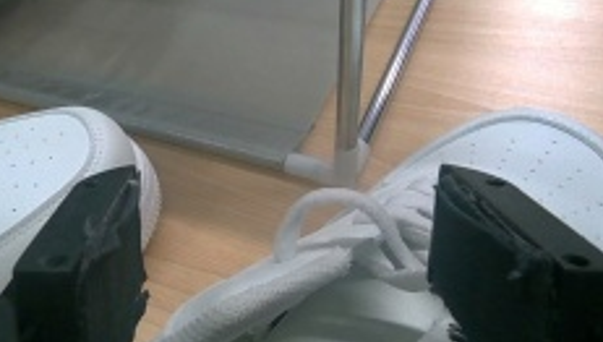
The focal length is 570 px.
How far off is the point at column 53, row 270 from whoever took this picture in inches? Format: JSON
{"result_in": 2.6}
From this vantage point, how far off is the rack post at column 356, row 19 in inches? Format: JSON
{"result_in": 8.3}
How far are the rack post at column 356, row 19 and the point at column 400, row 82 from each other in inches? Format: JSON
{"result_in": 5.2}
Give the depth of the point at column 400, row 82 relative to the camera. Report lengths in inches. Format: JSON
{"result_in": 13.3}
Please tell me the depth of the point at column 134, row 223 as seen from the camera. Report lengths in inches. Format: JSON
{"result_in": 3.5}
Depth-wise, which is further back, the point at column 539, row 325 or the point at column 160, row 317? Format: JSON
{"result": "point at column 160, row 317"}
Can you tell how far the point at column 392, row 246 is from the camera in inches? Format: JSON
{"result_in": 5.4}
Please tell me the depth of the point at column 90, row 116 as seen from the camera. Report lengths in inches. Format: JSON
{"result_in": 9.3}
